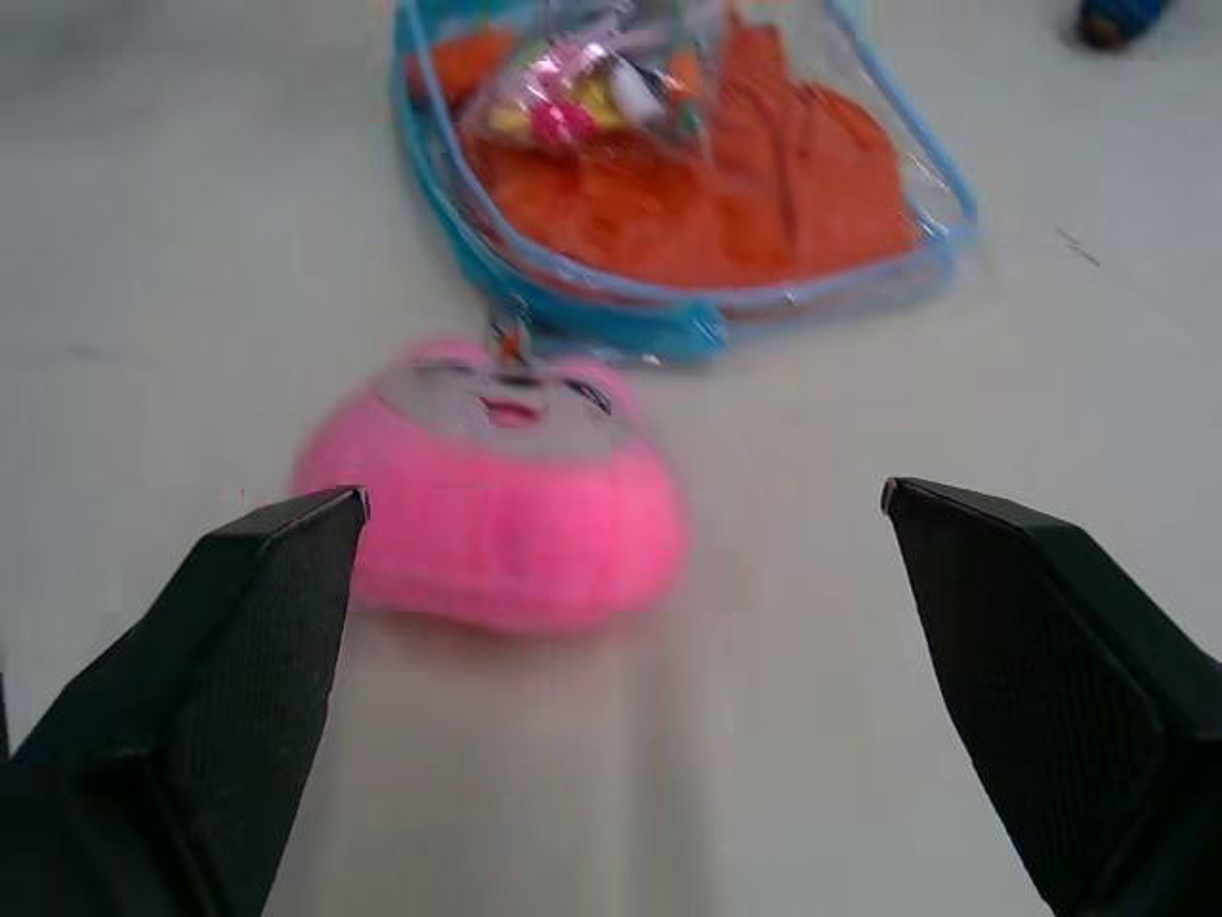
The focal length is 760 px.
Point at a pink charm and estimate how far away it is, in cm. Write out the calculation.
Pixel: (527, 516)
Opposite edges: (298, 458), (681, 517)
Size in the image = sqrt((681 - 298)^2 + (517 - 458)^2) = 388 px
Physical size: about 8.9 cm
Depth = focal length * physical size / size in the image = 760 * 8.9 / 388 = 17.4 cm
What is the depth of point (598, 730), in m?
0.18
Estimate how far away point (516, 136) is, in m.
0.28
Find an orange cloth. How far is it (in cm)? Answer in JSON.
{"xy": [799, 191], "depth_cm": 28.8}
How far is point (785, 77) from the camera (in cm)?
32.8
